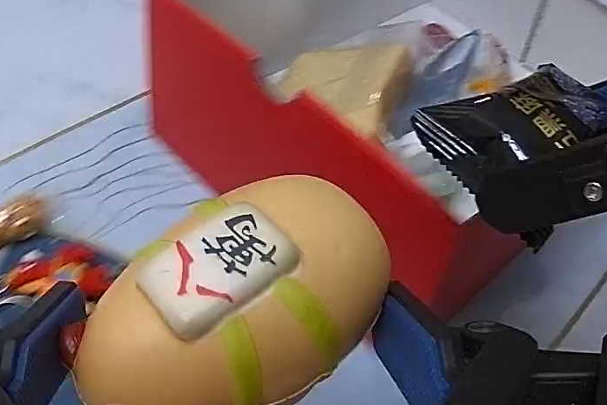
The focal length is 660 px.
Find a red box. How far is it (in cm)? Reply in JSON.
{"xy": [235, 96], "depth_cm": 31.0}
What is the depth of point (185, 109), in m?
0.356
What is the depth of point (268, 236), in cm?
12.3
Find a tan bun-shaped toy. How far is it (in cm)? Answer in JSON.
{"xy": [235, 307], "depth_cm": 11.6}
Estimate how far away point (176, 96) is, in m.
0.357
